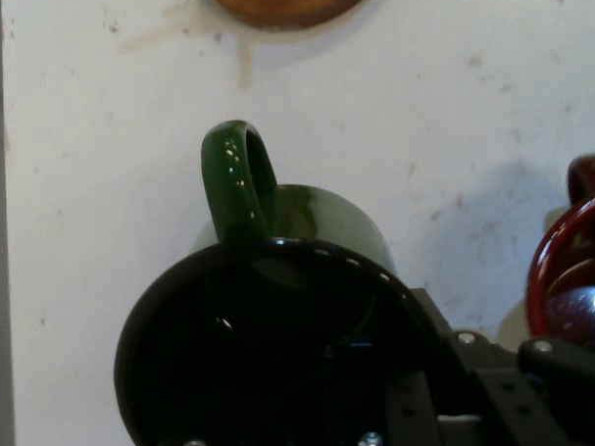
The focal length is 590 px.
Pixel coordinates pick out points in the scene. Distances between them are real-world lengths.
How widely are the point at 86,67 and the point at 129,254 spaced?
16.0 centimetres

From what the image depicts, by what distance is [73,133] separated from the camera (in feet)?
1.448

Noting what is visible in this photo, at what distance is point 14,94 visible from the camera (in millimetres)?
470

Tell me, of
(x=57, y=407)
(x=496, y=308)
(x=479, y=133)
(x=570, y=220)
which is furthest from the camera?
(x=57, y=407)

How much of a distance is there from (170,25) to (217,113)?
89 mm

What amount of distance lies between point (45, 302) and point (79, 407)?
77 mm

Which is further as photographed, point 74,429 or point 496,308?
point 74,429

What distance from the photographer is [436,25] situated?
37.6cm

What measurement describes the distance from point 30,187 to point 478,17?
33.0 centimetres

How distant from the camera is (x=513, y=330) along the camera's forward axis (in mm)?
311

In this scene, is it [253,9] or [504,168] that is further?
[253,9]

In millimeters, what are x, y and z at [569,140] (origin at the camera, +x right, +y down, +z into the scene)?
(150, -46, 330)

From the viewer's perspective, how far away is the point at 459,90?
35.8cm

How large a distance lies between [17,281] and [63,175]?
81mm

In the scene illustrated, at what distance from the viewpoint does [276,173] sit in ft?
1.250

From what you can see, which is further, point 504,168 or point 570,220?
point 504,168

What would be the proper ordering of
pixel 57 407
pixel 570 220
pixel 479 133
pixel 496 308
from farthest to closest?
pixel 57 407 > pixel 479 133 > pixel 496 308 > pixel 570 220

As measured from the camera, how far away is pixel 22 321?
0.408 m

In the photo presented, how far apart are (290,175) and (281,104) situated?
0.052 m

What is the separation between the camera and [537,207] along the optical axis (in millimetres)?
325

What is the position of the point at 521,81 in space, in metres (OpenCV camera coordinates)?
(0.131, -0.082, 0.348)

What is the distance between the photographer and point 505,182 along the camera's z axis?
334 mm

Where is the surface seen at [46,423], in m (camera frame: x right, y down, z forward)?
(-0.159, 0.128, 0.381)
